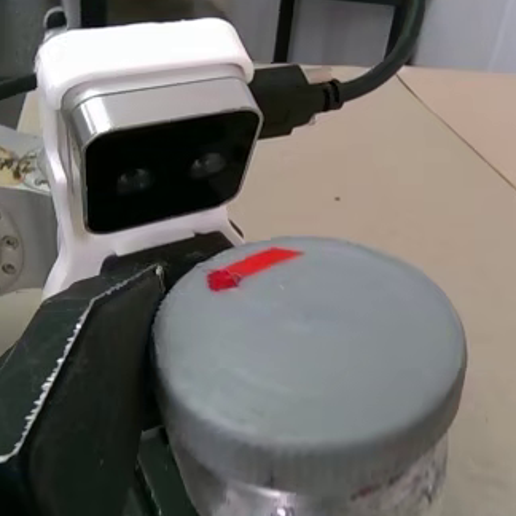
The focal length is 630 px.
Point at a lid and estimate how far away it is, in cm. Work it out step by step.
Position in the image: (308, 338)
Edge pixels: (155, 357), (462, 371)
Size in the image = √((462 − 155)² + (371 − 357)²) = 307 px
Physical size ≈ 4.3 cm
Depth = focal length × physical size ÷ size in the image = 630 × 4.3 ÷ 307 = 8.8 cm
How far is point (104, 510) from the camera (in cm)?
7.1
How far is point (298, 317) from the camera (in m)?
0.09
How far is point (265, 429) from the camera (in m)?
0.08
